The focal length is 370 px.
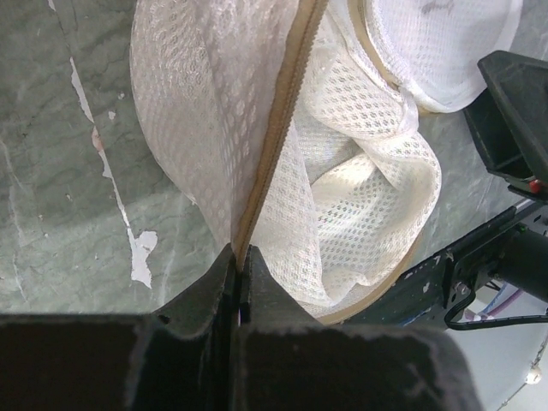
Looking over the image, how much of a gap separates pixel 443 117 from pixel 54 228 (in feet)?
0.868

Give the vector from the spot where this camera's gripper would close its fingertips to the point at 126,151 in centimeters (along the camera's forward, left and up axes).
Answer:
(1.2, 5.3, 4.2)

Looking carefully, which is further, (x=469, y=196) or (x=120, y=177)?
(x=469, y=196)

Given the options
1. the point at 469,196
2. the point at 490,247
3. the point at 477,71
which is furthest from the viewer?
the point at 490,247

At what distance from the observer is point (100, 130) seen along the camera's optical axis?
0.498ft

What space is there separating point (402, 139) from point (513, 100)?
0.079 metres

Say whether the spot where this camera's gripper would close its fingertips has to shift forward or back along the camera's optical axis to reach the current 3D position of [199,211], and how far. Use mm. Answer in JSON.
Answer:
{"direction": "forward", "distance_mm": 45}

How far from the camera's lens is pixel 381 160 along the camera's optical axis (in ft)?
0.657

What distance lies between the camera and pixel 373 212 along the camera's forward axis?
21.5cm

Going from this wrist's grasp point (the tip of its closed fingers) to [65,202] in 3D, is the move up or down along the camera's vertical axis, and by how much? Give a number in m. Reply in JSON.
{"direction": "up", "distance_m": 0.020}

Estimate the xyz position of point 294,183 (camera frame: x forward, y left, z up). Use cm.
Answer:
(14.6, -0.8, 0.9)

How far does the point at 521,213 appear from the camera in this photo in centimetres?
42.0

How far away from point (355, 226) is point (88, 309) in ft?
0.488

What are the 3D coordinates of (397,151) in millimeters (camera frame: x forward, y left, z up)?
(187, -62, 27)

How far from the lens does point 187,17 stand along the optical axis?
128mm

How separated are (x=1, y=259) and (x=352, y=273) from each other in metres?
0.166

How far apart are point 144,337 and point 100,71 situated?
14.1 centimetres

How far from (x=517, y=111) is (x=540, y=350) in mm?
791

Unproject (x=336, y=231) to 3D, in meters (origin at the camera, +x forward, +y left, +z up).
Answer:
(0.213, -0.035, -0.015)

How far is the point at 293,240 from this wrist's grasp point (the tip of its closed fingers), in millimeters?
20

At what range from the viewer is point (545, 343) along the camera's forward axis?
0.778 m

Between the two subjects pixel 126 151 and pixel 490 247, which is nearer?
pixel 126 151

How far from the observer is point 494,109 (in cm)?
25.6

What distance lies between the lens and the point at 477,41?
0.242 meters

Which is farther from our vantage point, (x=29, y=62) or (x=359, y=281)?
(x=359, y=281)

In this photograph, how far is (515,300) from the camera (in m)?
0.522

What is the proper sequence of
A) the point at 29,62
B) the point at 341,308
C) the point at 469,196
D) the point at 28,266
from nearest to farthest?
the point at 29,62, the point at 28,266, the point at 341,308, the point at 469,196
